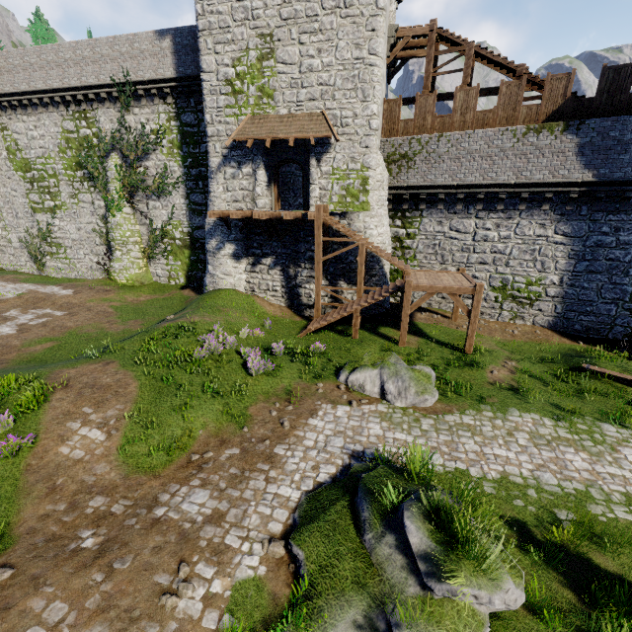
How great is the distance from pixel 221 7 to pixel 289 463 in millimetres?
21583

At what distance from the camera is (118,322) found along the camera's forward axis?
739 inches

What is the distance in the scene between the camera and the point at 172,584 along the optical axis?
220 inches

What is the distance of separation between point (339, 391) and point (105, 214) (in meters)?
24.4

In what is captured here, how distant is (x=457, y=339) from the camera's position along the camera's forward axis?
1620 cm

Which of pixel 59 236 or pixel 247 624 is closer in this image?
pixel 247 624

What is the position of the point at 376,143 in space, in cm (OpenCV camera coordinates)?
(320, -908, 1666)

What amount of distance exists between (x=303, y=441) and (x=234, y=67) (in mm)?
18982

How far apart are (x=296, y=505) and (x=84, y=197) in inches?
1124

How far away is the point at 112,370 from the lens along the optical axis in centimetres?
1128

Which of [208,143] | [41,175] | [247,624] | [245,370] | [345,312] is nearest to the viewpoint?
[247,624]

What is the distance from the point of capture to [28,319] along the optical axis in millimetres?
18125

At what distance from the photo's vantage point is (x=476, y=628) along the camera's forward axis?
189 inches

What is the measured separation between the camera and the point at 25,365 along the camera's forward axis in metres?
12.9

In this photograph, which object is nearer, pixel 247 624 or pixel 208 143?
pixel 247 624

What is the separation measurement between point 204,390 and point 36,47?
28.1 m

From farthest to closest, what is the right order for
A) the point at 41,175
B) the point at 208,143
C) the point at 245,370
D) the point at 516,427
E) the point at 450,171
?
the point at 41,175 → the point at 208,143 → the point at 450,171 → the point at 245,370 → the point at 516,427

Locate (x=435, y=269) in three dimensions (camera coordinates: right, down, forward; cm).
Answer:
(734, -287, 1933)

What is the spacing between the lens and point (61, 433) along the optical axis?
341 inches

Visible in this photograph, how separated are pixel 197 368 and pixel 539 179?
18079 millimetres

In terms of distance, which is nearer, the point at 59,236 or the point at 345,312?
the point at 345,312

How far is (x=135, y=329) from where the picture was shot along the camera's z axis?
1783 cm

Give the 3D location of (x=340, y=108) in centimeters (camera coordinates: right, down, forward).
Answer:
(125, -1072, 1630)
